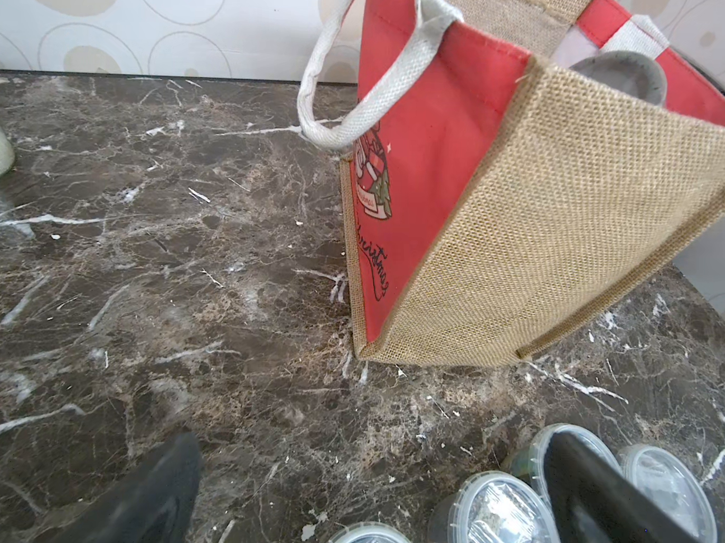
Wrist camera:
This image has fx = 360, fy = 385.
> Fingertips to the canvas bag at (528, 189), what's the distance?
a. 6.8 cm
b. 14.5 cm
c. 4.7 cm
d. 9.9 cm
b.
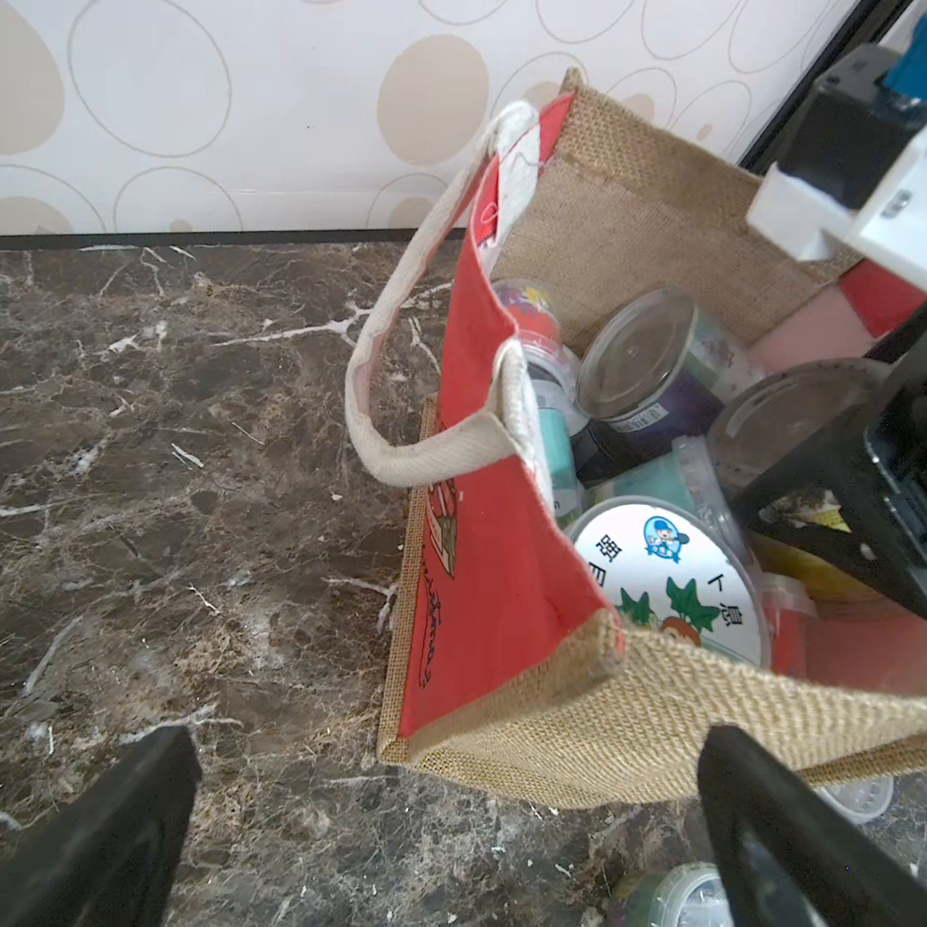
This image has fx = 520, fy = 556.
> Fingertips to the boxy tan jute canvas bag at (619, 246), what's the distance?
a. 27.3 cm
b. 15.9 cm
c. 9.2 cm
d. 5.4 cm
a.
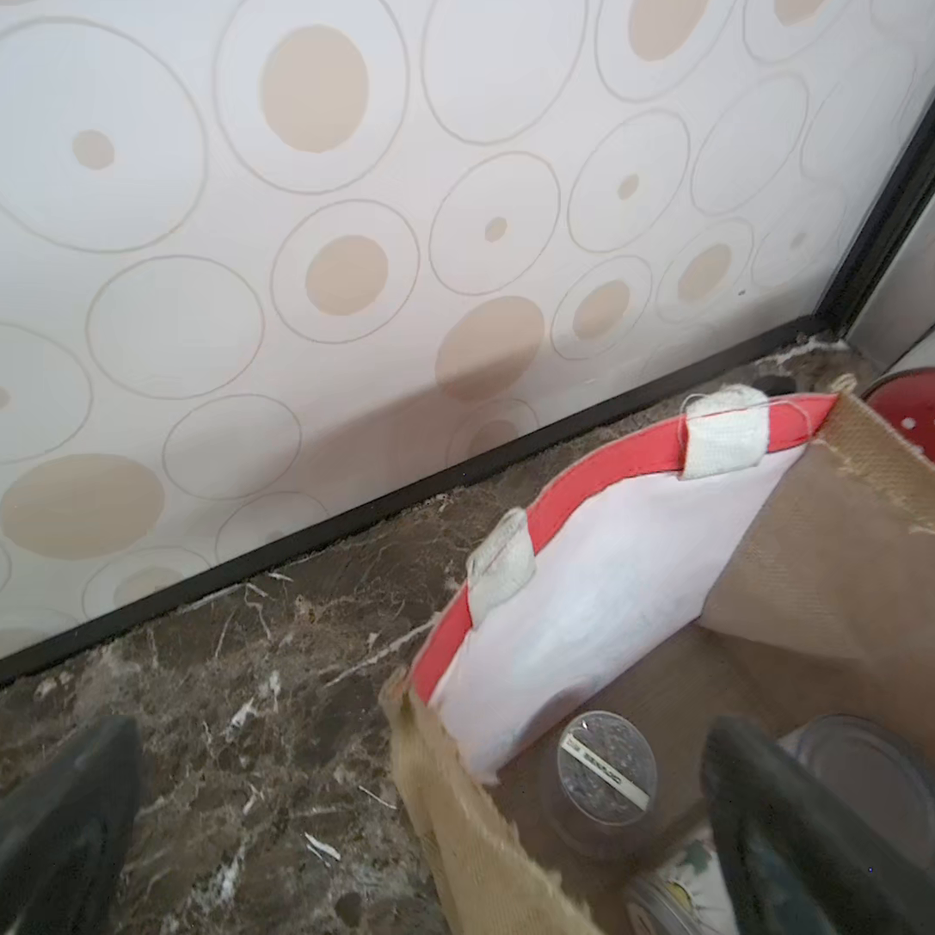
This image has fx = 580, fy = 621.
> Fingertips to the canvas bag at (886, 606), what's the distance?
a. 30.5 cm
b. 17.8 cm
a.
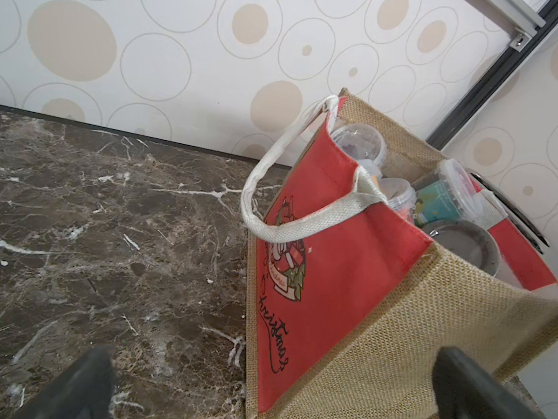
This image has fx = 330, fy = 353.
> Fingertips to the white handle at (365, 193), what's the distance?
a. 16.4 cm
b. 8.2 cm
a.
